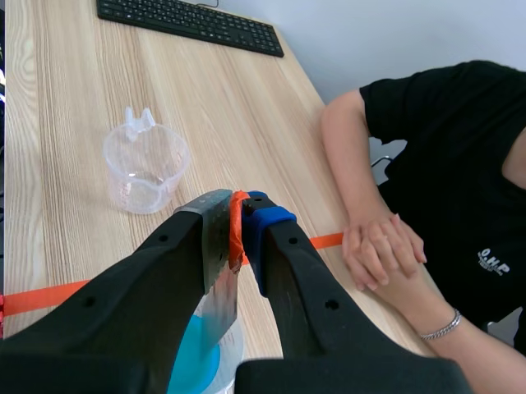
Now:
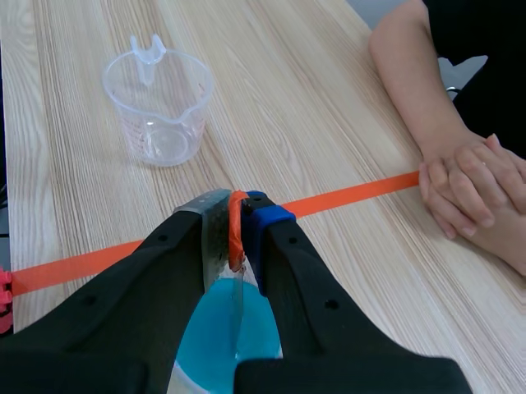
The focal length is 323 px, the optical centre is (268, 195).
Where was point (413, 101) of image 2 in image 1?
[346, 175]
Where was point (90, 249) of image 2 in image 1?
[72, 280]
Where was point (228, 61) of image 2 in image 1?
[201, 122]
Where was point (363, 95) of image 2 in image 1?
[309, 163]
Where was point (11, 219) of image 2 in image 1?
[6, 249]
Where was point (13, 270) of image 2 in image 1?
[5, 294]
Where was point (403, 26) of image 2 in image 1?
[346, 112]
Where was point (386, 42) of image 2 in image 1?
[332, 122]
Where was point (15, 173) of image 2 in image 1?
[11, 209]
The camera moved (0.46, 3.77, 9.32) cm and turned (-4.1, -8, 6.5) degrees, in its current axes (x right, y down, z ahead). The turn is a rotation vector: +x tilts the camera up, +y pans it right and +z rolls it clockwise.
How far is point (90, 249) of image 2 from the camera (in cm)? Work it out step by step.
In image 1: (72, 280)
Lens distortion: small
With the camera's turn undone = (72, 280) rotated by (4.1, 8, -6.5) degrees = (140, 268)
Shift in x = 140 − 90 = 50 px
Pixels from centre = 140 − 268 = -128 px
Depth = (focal length × move right − pixels from centre × move ahead) / shift = (323 × 0.46 − (-128) × 9.32) / 50 = (148.58 − (-1192.96)) / 50 = 1341.54 / 50 = 26.8 cm
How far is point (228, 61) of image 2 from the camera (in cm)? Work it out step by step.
In image 1: (201, 122)
Lens distortion: small
With the camera's turn undone = (201, 122) rotated by (4.1, 8, -6.5) degrees = (237, 105)
Shift in y = 105 − 61 = 44 px
Pixels from centre = 105 − 195 = -90 px
Depth = (focal length × move down − pixels from centre × move ahead) / shift = (323 × 3.77 − (-90) × 9.32) / 44 = (1217.71 − (-838.8)) / 44 = 2056.51 / 44 = 46.7 cm
